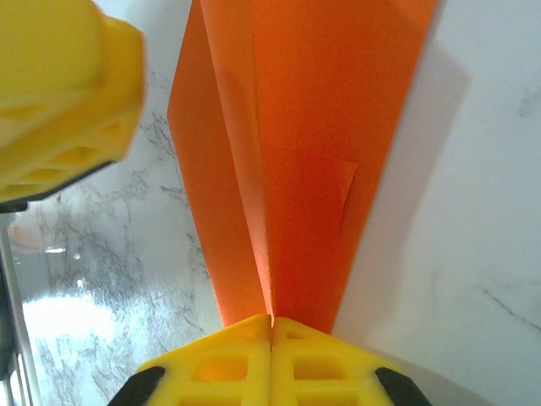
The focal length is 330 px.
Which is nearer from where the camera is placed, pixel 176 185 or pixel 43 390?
pixel 176 185

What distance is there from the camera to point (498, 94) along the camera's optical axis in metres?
0.066

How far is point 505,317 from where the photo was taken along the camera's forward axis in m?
0.063

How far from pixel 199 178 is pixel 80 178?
0.042 meters

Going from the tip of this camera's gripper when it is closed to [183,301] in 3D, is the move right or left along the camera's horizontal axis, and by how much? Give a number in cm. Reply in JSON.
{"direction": "left", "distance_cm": 3.4}

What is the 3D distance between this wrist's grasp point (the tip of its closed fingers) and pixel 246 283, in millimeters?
19

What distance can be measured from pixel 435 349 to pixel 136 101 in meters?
0.080

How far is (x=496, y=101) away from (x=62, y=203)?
0.795 ft

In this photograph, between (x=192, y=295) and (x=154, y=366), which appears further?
(x=192, y=295)

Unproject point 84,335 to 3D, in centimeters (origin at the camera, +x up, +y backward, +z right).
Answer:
(-7.3, -18.6, -10.5)

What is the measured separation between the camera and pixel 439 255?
71 millimetres

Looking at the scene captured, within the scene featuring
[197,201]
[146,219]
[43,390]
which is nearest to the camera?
[197,201]

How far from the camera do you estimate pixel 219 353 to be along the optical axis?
7.1 centimetres

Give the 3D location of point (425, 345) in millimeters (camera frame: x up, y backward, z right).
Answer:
(-30, -72, 34)

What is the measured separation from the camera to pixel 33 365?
24.4 cm

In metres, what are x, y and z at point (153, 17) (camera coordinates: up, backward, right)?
(0.090, -0.158, -0.056)

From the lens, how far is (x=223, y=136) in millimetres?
116

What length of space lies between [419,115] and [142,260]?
0.127m

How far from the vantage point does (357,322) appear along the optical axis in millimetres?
82

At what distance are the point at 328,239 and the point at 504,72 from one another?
0.170ft

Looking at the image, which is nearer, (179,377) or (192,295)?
(179,377)

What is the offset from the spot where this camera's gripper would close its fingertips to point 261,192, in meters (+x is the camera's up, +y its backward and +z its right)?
(0.040, -0.007, -0.003)

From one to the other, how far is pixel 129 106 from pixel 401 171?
0.197ft

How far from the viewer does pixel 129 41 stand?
0.197 ft

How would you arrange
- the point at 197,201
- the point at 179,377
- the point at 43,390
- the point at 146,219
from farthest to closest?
the point at 43,390 > the point at 146,219 > the point at 197,201 > the point at 179,377

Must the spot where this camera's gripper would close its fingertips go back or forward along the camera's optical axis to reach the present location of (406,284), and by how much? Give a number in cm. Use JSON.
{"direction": "back", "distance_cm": 1.8}

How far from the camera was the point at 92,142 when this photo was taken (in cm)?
6.8
